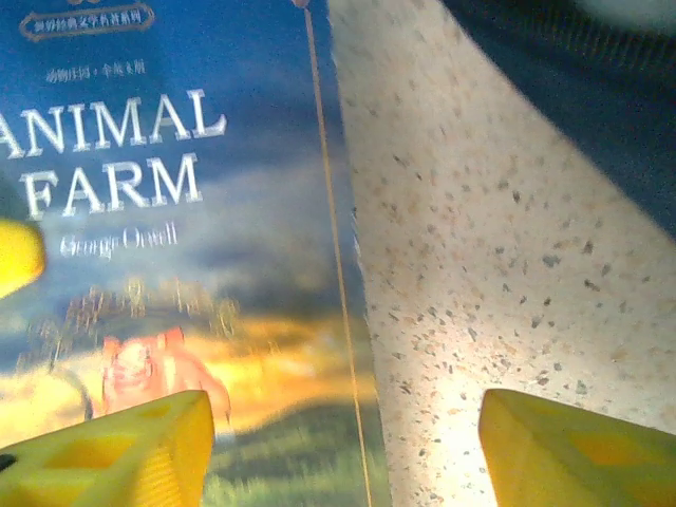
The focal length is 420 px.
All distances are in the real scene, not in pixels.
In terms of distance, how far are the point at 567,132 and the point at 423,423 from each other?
101mm

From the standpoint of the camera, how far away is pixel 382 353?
0.150 meters

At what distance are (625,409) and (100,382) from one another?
0.150 metres

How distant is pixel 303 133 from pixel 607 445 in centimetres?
10.5

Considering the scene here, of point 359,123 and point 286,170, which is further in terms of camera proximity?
point 359,123

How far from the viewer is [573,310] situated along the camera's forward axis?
113mm

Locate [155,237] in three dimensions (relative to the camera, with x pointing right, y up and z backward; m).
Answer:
(-0.057, 0.006, -0.127)

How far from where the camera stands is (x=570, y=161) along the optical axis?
0.114 meters

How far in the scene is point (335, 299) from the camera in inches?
5.06

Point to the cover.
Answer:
(158, 211)

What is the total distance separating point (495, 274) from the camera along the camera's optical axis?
0.126 meters

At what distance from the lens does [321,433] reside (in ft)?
0.429

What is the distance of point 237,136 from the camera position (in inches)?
4.95

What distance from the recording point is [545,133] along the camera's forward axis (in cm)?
11.8

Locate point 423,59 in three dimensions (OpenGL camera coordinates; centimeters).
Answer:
(2.9, 6.8, -14.1)

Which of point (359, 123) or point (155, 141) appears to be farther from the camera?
point (359, 123)

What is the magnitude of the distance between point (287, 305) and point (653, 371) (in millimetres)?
99
